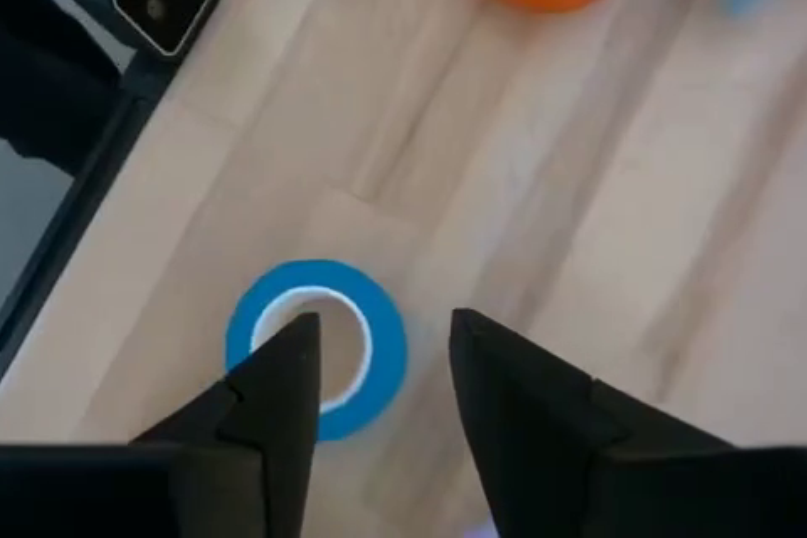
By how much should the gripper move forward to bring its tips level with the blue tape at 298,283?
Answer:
0.078 metres
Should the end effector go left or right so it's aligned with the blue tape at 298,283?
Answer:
left
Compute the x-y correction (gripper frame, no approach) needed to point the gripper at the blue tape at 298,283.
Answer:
left 0.022 metres / down 0.027 metres
